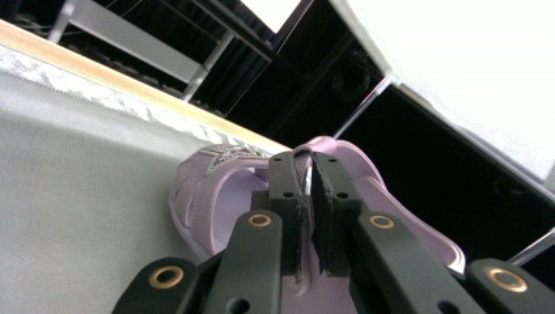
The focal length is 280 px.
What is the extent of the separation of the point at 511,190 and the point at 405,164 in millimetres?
370

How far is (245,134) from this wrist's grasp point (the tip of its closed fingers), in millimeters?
297

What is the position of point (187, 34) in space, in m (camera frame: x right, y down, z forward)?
(-0.550, -0.760, 1.760)

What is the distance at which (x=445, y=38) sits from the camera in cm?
23.8

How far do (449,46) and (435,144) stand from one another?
1.07 meters

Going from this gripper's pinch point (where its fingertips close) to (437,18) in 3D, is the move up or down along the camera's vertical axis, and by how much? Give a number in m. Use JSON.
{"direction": "up", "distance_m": 0.117}

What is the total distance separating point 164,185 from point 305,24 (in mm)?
1579

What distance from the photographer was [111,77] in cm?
25.5

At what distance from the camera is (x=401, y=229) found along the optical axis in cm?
6.8

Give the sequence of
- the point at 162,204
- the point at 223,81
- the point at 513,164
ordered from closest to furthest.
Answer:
the point at 162,204 < the point at 513,164 < the point at 223,81

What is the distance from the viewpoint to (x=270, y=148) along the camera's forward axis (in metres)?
0.42

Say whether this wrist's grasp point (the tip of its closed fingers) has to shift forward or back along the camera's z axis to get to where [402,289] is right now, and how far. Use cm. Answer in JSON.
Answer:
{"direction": "back", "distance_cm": 6.2}

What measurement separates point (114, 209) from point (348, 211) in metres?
0.14

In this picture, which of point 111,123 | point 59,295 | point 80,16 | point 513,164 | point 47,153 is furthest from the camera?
point 80,16

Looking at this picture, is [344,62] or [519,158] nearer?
[519,158]

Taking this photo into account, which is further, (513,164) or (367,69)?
(367,69)

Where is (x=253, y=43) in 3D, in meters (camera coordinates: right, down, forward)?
(-0.127, -0.629, 1.579)

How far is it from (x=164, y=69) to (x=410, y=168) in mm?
1485

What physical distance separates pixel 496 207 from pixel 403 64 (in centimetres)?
99.5

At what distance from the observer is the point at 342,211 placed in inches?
3.07

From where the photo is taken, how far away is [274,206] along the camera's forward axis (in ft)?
0.27

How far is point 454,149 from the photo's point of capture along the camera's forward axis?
1.14 meters

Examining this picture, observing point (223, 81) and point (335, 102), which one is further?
point (223, 81)

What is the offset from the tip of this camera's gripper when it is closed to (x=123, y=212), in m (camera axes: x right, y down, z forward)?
(-0.097, 0.025, 0.046)

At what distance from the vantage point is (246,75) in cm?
176.9

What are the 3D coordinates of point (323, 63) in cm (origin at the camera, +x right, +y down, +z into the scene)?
(26.1, -50.7, 154.3)

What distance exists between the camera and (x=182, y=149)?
25.5 cm
